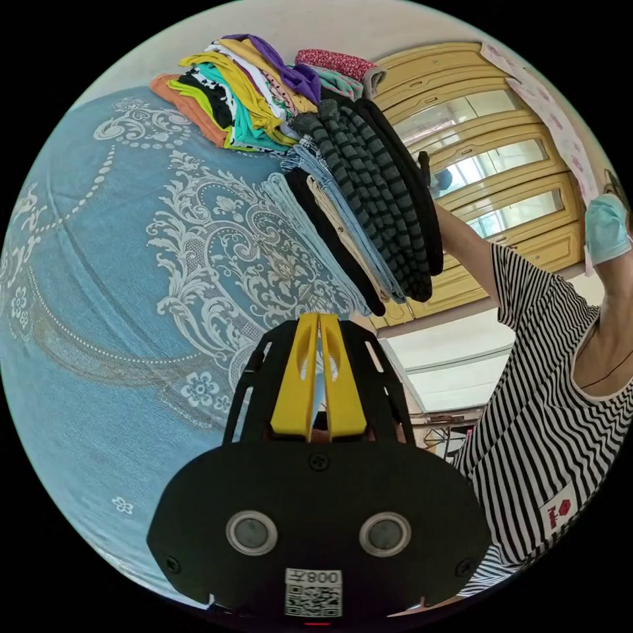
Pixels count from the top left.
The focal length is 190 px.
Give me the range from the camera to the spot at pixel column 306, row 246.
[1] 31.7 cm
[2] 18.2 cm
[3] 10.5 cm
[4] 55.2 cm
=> [4] 55.2 cm
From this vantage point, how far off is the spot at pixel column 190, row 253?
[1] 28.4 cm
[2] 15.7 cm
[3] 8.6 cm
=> [1] 28.4 cm
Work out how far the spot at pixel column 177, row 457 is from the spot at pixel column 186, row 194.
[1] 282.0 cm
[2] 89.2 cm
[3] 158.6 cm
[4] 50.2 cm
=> [4] 50.2 cm
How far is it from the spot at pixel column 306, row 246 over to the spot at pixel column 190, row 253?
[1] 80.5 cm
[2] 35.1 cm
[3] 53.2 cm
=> [2] 35.1 cm
